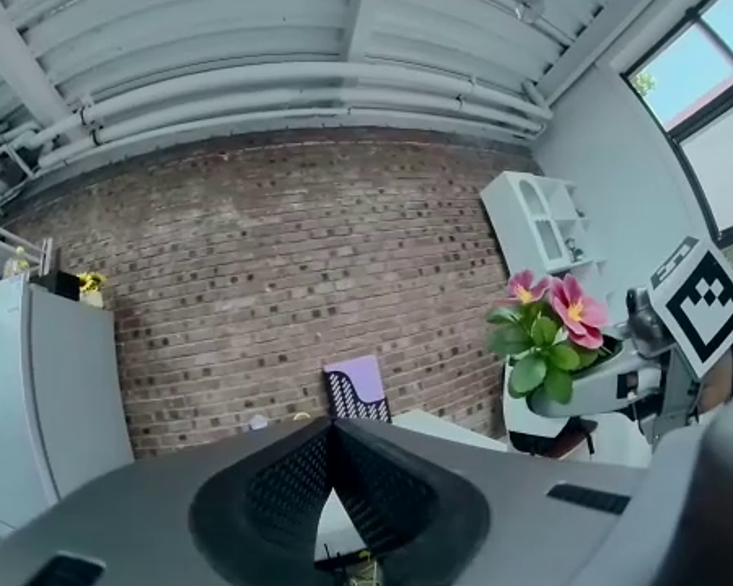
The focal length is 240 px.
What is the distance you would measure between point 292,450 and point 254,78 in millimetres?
1574

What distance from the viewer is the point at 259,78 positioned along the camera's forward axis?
0.975 meters

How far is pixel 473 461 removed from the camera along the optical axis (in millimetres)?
68

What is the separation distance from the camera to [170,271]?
1.006 meters

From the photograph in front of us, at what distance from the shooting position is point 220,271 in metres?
1.087

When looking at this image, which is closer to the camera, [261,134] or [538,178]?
[261,134]

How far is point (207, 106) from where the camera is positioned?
99.0 centimetres

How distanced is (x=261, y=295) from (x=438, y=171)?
1489mm

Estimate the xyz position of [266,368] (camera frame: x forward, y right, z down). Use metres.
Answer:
(1.054, -0.460, 0.354)

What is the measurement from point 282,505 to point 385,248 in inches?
53.87

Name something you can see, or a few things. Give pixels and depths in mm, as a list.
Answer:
- flowers [554,336]: 150 mm

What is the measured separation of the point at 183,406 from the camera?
892mm

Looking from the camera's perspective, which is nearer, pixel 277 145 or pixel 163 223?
pixel 163 223

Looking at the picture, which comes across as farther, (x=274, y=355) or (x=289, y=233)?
(x=289, y=233)

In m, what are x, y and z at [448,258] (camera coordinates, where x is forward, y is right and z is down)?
(1.509, 0.514, -0.218)

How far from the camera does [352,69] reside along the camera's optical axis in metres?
1.098

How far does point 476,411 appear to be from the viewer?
133.1 cm

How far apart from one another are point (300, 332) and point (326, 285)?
0.272 m
